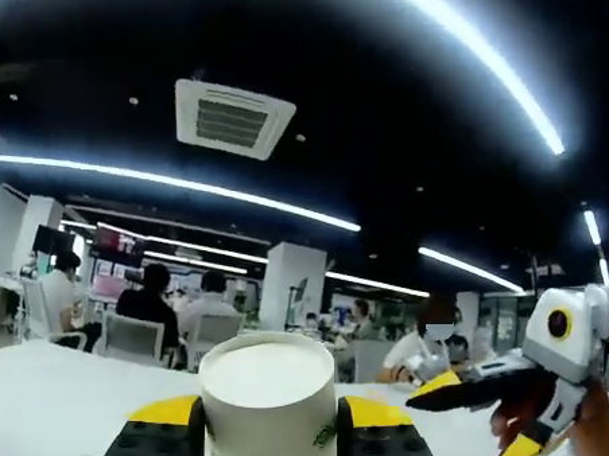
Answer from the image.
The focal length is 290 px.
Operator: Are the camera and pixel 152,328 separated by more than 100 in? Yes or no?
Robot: No.
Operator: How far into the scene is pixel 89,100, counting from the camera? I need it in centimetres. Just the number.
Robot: 204.2
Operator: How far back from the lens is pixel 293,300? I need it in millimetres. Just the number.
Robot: 4332
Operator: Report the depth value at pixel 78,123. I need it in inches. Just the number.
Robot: 92.7
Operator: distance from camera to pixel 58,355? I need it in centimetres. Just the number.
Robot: 58.1
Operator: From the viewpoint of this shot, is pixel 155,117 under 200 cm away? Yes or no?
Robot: No.
